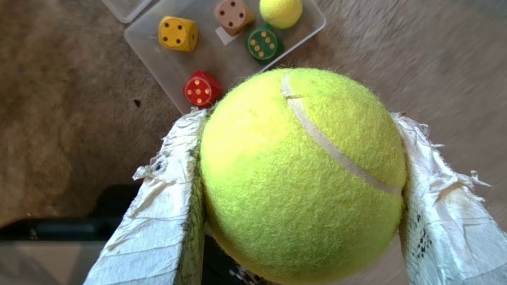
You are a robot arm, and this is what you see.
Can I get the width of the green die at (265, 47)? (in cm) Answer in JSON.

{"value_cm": 4.9}

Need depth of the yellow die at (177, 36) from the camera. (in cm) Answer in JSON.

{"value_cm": 56.5}

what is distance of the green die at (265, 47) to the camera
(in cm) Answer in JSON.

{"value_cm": 55.6}

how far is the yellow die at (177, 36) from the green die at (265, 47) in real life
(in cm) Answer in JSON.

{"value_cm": 14.3}

